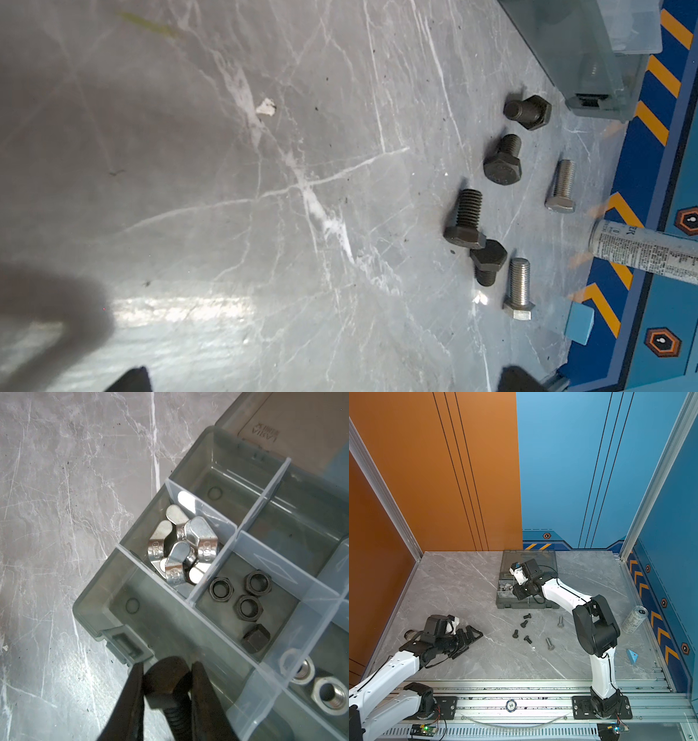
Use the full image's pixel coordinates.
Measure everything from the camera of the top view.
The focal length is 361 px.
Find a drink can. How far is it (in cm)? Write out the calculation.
Pixel: (660, 258)
Opposite edges: (655, 273), (665, 234)
Span in the image = √((665 - 655)² + (273 - 234)²) = 40 px
True span ≈ 5.4 cm
Depth = focal length · true span / span in the image = 361 · 5.4 / 40 = 48.7 cm
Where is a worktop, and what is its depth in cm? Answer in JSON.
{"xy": [102, 90], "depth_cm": 9.4}
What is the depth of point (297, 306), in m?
0.16
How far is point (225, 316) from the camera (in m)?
0.13
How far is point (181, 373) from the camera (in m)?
0.12
